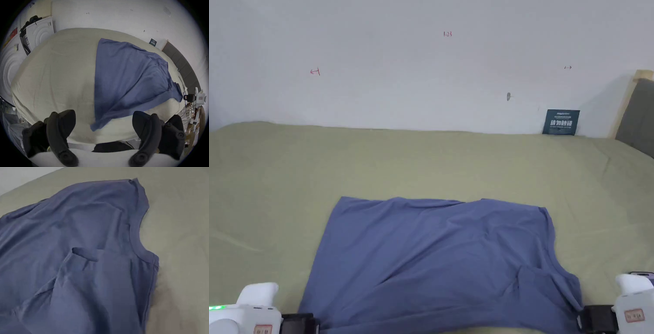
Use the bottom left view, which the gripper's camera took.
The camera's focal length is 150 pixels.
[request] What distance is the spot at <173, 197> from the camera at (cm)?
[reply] 34.0 centimetres
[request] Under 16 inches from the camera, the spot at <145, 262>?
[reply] yes
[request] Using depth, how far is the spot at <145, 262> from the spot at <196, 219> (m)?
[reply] 0.164 metres
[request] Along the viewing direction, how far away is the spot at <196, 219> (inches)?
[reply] 10.7 inches
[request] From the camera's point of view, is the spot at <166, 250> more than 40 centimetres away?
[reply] no
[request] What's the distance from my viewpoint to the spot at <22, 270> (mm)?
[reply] 288 millimetres
